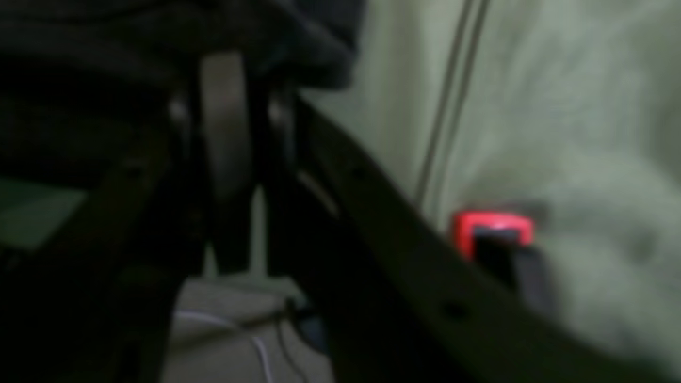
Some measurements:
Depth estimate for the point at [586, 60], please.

23.4 cm.

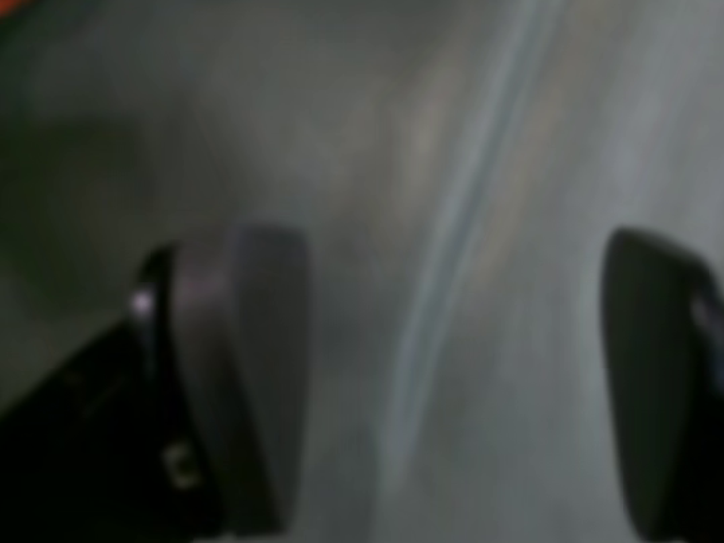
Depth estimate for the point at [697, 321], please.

7.7 cm.

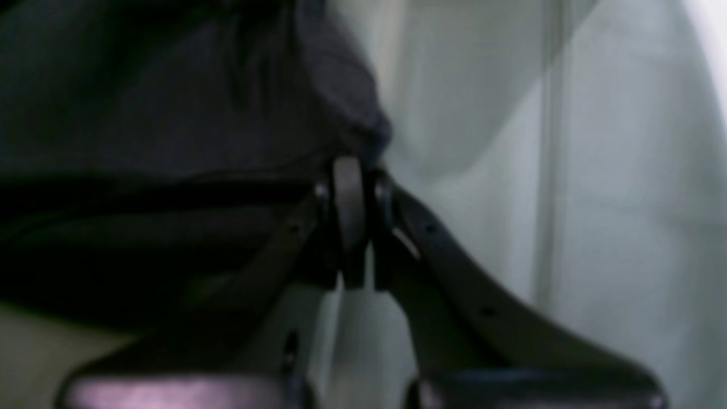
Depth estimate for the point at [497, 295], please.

6.1 cm.

